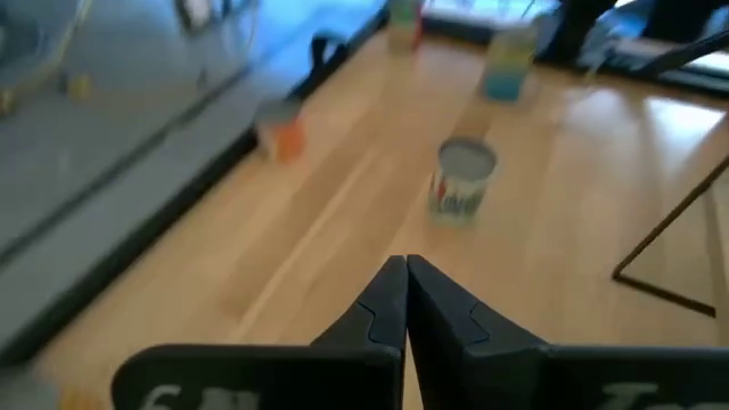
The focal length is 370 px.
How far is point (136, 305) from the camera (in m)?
0.38
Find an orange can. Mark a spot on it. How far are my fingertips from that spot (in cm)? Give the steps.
Where the fingertips would meet: at (401, 272), depth ≈ 11.0 cm
Orange can: at (279, 126), depth ≈ 47.6 cm
Forward = object depth − fingertip depth = 47.6 − 11.0 = 36.6 cm
Right of the fingertips ≈ -12.4 cm
Down from the fingertips ≈ -12.4 cm
Total distance = √(forward² + right² + down²) = √(36.6² + (-12.4)² + (-12.4)²) = 40.6 cm
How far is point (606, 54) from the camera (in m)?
0.68
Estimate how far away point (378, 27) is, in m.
0.78
